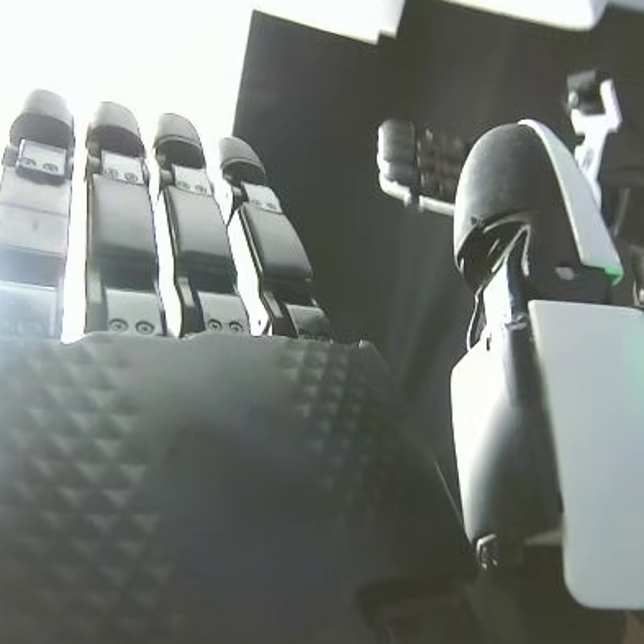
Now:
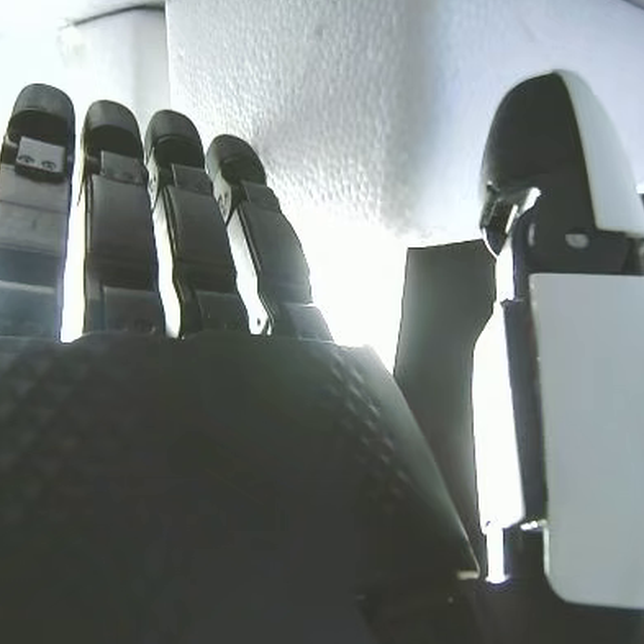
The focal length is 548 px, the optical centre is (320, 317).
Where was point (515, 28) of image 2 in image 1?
out of view
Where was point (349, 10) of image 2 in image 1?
out of view
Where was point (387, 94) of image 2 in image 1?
out of view
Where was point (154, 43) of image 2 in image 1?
out of view
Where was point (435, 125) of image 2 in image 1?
out of view
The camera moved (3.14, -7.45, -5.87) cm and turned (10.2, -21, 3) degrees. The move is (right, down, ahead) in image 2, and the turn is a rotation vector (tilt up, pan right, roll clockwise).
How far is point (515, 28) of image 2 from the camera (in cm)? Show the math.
Same point in image 1: out of view, so can't triangulate
Depth ~ 16.4 cm
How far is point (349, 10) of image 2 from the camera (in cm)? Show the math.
Same point in image 1: out of view, so can't triangulate
Depth ~ 16.2 cm
